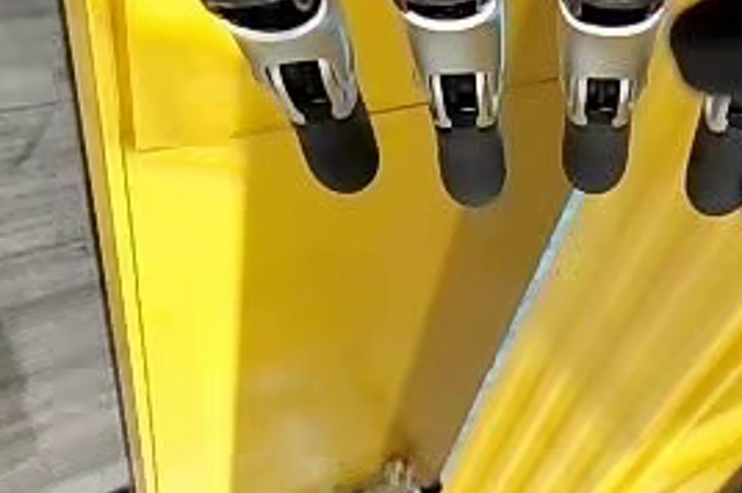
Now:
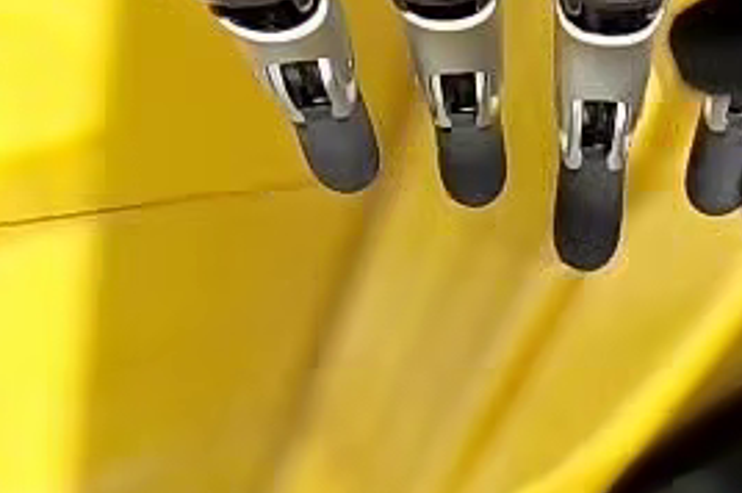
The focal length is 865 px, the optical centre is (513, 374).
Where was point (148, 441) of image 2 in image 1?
[300, 339]
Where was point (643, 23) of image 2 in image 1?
on the gripper
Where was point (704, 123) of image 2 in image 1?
on the gripper
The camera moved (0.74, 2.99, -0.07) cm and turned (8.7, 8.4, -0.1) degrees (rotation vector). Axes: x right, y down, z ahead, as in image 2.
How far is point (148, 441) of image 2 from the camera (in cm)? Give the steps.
In image 1: (300, 339)
Lens distortion: small
With the camera's turn undone = (300, 339) rotated by (-8.7, -8.4, 0.1) degrees = (158, 472)
Shift in y = 472 - 441 = 31 px
Pixels from centre = 472 - 374 = 98 px
Depth = (focal length · move down - pixels from centre · move ahead) / shift = (865 · 2.99 - 98 · (-0.07)) / 31 = (2586.35 - (-6.86)) / 31 = 2593.21 / 31 = 83.7 cm
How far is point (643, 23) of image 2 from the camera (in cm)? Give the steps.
In image 1: it moves with the camera, so can't triangulate
Depth by eye ≈ 12.7 cm
